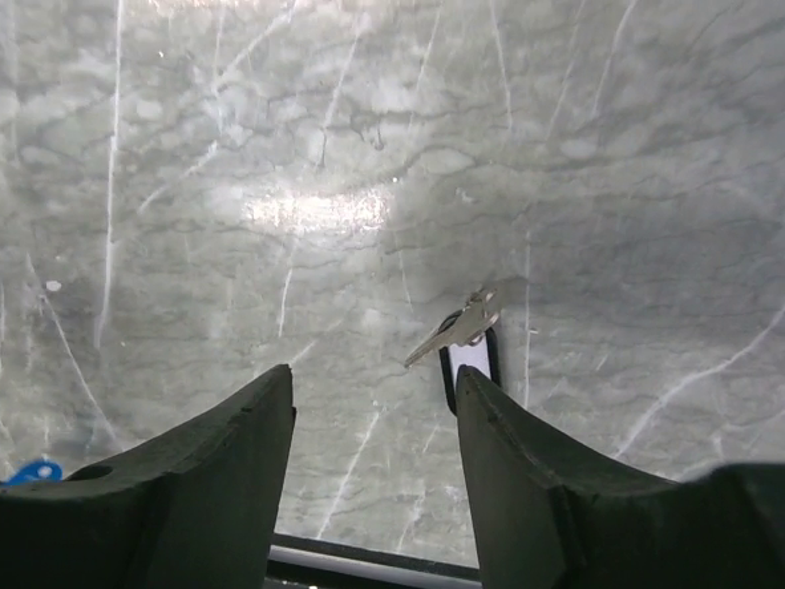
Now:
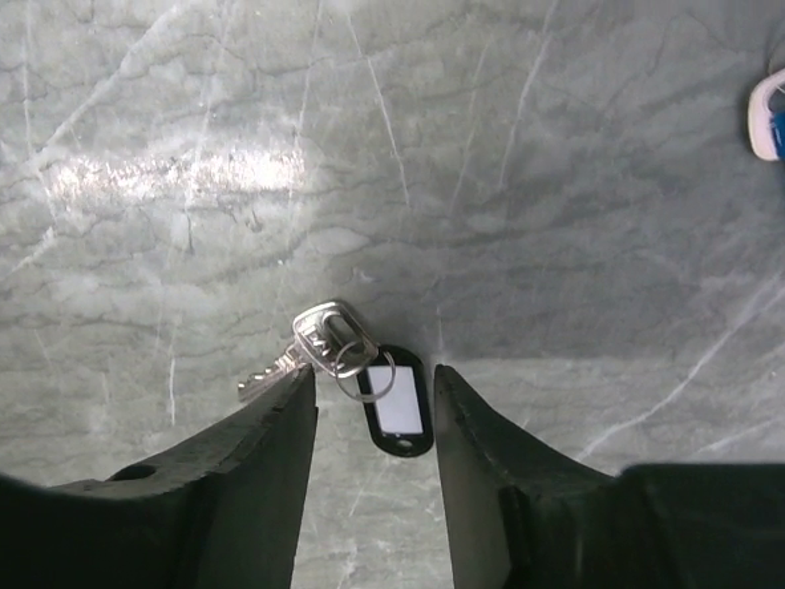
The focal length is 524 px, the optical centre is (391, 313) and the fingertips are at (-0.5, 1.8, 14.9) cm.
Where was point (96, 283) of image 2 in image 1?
[241, 193]
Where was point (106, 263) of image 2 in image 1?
[253, 175]
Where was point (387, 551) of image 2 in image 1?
[454, 498]
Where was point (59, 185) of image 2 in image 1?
[229, 103]
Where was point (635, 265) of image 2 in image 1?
[718, 197]
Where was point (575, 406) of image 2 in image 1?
[652, 347]
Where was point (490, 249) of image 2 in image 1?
[580, 175]
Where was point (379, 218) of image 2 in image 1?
[484, 141]
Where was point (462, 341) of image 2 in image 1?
[548, 267]
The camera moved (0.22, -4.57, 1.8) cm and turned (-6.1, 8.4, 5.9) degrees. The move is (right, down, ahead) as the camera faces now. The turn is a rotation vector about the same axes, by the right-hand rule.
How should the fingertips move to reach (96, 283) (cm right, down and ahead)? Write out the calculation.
In image 1: (241, 193)
Lens distortion: small
Without the rotation = (241, 193) rotated by (6.1, -8.4, -5.9) degrees = (132, 146)
Shift in y = 146 - 283 = -137 px
Pixels from centre = 146 - 313 = -167 px
Depth = (focal length · move down - pixels from centre · move ahead) / shift = (524 · (-4.57) - (-167) · 1.8) / (-137) = (-2394.68 - (-300.6)) / (-137) = -2094.08 / (-137) = 15.3 cm
Right of the camera = (x - centre x) · depth / focal length = (96 - 391) · 15.3 / 524 = -8.6 cm
Down from the camera = (y - centre y) · depth / focal length = (283 - 313) · 15.3 / 524 = -0.9 cm
Offset = (right, down, depth) - fingertips = (-8.6, -0.9, 15.3) - (-0.5, 1.8, 14.9) = (-8.1, -2.7, 0.4) cm
Between the fingers? no
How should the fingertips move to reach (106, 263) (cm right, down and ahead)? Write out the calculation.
In image 1: (253, 175)
Lens distortion: small
Without the rotation = (253, 175) rotated by (6.1, -8.4, -5.9) degrees = (142, 125)
Shift in y = 125 - 263 = -138 px
Pixels from centre = 125 - 313 = -188 px
Depth = (focal length · move down - pixels from centre · move ahead) / shift = (524 · (-4.57) - (-188) · 1.8) / (-138) = (-2394.68 - (-338.4)) / (-138) = -2056.28 / (-138) = 14.9 cm
Right of the camera = (x - centre x) · depth / focal length = (106 - 391) · 14.9 / 524 = -8.1 cm
Down from the camera = (y - centre y) · depth / focal length = (263 - 313) · 14.9 / 524 = -1.4 cm
Offset = (right, down, depth) - fingertips = (-8.1, -1.4, 14.9) - (-0.5, 1.8, 14.9) = (-7.6, -3.2, 0.0) cm
Between the fingers? no
